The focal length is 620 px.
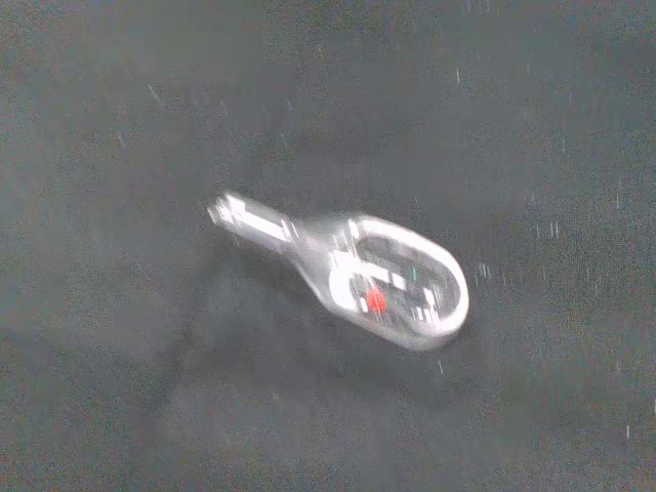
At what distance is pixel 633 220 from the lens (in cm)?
26.9

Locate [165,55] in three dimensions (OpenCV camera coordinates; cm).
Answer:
(-8.6, -10.0, 32.9)

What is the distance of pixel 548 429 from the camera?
8.36 inches

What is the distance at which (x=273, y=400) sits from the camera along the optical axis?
0.21 metres

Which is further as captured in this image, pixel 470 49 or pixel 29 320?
pixel 470 49

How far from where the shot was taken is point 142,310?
236mm

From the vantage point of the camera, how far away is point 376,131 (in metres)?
0.30

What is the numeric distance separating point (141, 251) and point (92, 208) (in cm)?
3.3

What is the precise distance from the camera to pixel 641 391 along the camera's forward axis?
22.2 cm

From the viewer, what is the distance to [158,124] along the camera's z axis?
0.30 metres

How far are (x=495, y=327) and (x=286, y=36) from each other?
19.9 cm

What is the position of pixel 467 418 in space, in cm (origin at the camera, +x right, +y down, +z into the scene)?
(4.6, 5.8, 21.3)

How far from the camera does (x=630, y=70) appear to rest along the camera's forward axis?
1.080 feet

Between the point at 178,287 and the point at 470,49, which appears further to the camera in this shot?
the point at 470,49

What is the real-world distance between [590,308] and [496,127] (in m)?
0.10

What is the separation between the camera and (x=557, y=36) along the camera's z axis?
13.61 inches

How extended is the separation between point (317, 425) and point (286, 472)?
1.8cm

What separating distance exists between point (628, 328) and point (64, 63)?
291mm

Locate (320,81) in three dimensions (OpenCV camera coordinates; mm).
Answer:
(-5, -84, 319)

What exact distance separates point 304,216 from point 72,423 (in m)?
0.12
